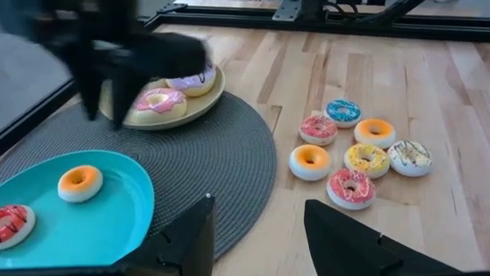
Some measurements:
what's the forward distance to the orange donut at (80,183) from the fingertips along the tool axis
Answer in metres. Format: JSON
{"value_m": 0.194}

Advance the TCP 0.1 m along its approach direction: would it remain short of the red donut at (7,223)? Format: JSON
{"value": true}

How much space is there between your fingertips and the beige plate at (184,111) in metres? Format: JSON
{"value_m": 0.317}

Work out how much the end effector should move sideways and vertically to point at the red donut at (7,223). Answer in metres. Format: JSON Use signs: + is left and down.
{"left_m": 0.245, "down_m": 0.102}

